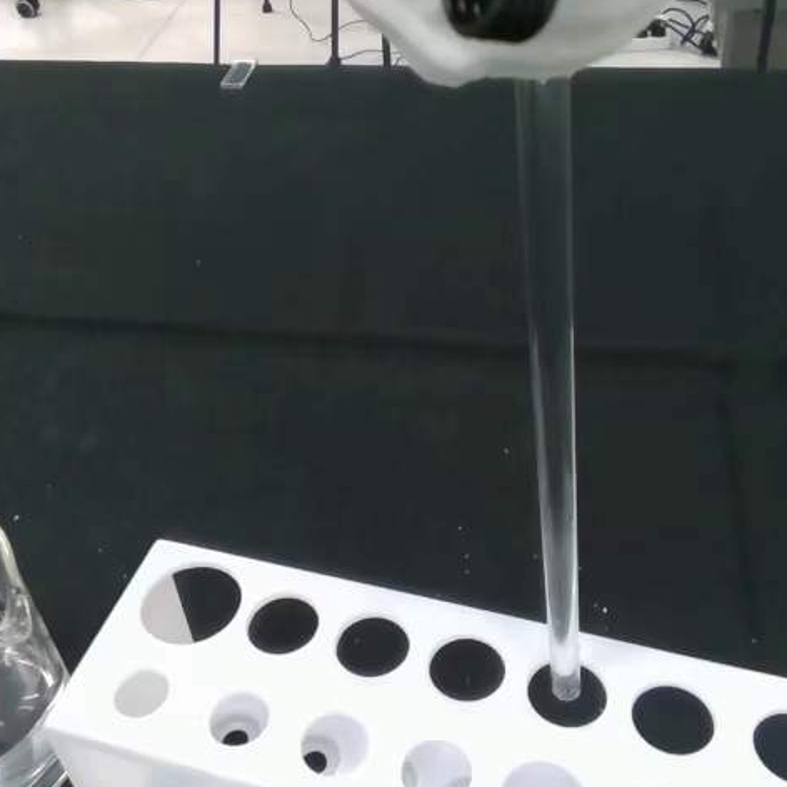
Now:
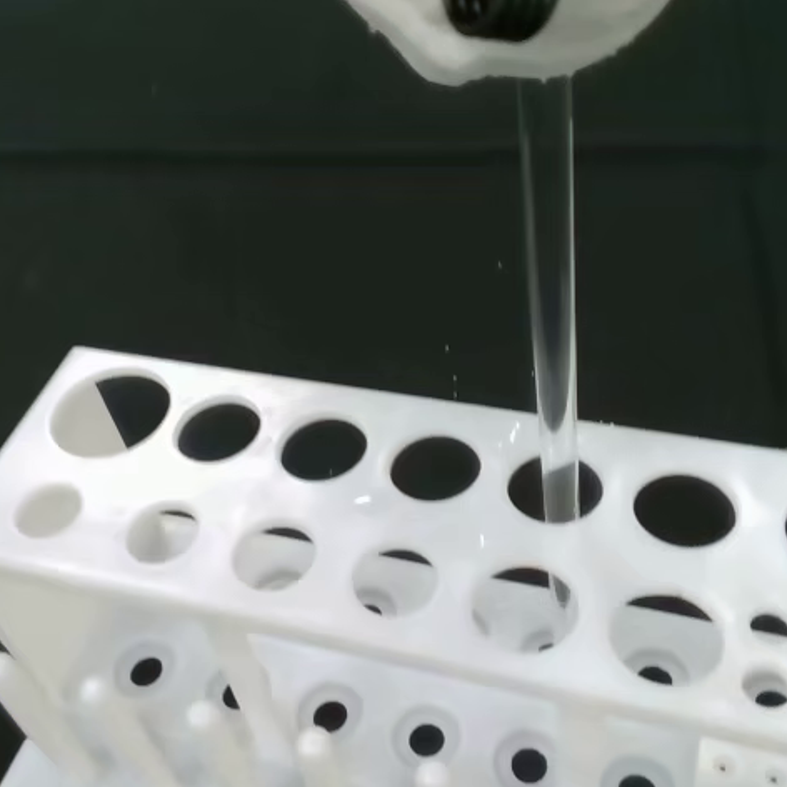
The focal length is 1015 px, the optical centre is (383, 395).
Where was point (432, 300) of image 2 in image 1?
[446, 477]
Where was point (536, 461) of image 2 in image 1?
[550, 665]
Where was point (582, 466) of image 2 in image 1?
[586, 671]
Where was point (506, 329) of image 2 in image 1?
[511, 508]
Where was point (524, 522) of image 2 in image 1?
[542, 724]
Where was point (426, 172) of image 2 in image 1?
[440, 353]
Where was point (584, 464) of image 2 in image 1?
[588, 670]
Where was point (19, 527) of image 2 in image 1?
[118, 707]
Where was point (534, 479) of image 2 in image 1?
[547, 681]
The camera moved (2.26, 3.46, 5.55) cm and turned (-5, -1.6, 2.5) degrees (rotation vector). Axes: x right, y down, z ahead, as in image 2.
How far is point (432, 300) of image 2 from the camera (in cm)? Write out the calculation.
Match in image 1: (446, 477)
Lens distortion: small
Without the rotation = (446, 477) rotated by (5, 1.6, -2.5) degrees = (476, 385)
Shift in y = 385 − 300 = 85 px
Pixels from centre = 385 − 395 = -10 px
Depth = (focal length × move down − pixels from centre × move ahead) ÷ shift = (1015 × 3.46 − (-10) × 5.55) ÷ 85 = (3511.9 − (-55.5)) ÷ 85 = 3567.4 ÷ 85 = 42.0 cm
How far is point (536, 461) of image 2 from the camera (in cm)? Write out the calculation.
Match in image 1: (550, 665)
Lens distortion: small
Without the rotation = (550, 665) rotated by (5, 1.6, -2.5) degrees = (585, 565)
Shift in y = 565 − 461 = 104 px
Pixels from centre = 565 − 395 = 170 px
Depth = (focal length × move down − pixels from centre × move ahead) ÷ shift = (1015 × 3.46 − 170 × 5.55) ÷ 104 = (3511.9 − 943.5) ÷ 104 = 2568.4 ÷ 104 = 24.7 cm
